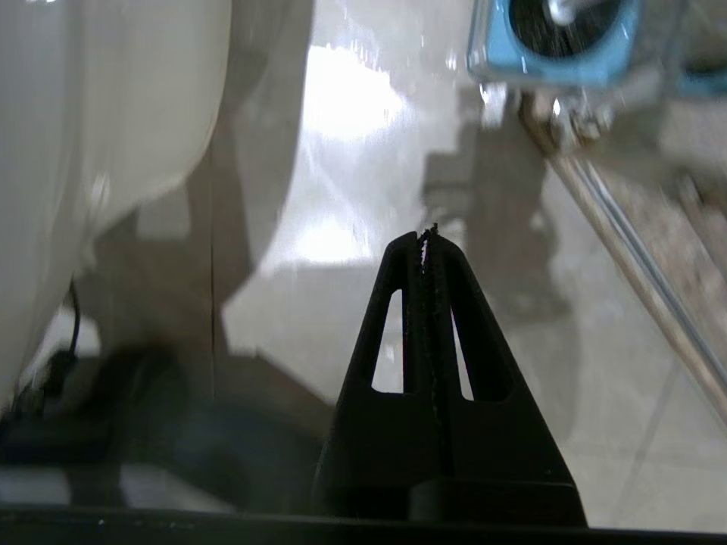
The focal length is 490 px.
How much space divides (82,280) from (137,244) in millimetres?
93

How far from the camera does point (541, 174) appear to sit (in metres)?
0.536

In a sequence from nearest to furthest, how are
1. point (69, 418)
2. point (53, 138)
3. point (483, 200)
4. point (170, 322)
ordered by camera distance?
point (53, 138) < point (69, 418) < point (483, 200) < point (170, 322)

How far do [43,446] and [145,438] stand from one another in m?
0.083

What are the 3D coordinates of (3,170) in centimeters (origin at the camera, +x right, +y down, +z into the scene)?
(-13.5, -3.8, 18.2)

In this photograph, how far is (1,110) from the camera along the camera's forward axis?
0.176m

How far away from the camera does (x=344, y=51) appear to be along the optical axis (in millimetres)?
492

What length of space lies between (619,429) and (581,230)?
28.3 cm

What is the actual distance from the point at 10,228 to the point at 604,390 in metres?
0.646

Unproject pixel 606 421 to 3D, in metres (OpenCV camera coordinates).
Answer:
(0.321, 0.197, 0.633)

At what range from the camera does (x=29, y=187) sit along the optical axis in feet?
0.663

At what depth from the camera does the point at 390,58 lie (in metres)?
0.495

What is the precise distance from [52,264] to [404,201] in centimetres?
38.6

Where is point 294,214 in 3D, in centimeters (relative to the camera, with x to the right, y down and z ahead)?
(-8.2, -6.8, 56.7)

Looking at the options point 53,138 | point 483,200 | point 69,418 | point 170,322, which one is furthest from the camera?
point 170,322

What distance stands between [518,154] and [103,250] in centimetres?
50.4

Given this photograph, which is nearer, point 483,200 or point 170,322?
point 483,200

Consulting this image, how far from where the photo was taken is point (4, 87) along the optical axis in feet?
0.570

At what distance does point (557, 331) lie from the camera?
1.973 feet

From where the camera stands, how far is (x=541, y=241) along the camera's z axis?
563 millimetres

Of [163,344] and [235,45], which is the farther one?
[163,344]

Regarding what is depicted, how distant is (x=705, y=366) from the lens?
1.839 feet

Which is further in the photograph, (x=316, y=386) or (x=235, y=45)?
(x=316, y=386)
